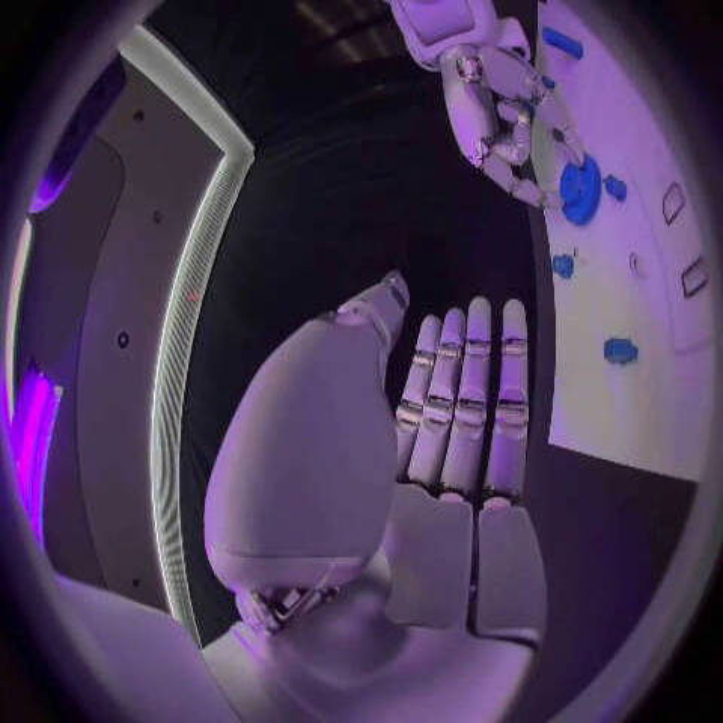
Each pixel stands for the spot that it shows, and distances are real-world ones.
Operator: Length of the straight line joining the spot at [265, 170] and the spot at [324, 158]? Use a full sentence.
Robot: The spot at [265, 170] and the spot at [324, 158] are 544 mm apart.
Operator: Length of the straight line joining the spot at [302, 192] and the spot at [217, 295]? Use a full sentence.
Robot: The spot at [302, 192] and the spot at [217, 295] are 626 mm apart.
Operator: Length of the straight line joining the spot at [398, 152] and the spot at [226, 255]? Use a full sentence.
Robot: The spot at [398, 152] and the spot at [226, 255] are 1021 mm apart.
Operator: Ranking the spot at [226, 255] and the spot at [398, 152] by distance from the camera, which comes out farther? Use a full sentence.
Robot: In terms of distance to the camera, between the spot at [226, 255] and the spot at [398, 152] the larger belongs to the spot at [226, 255].
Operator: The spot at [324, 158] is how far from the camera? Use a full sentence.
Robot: The spot at [324, 158] appears at a camera distance of 870 mm.
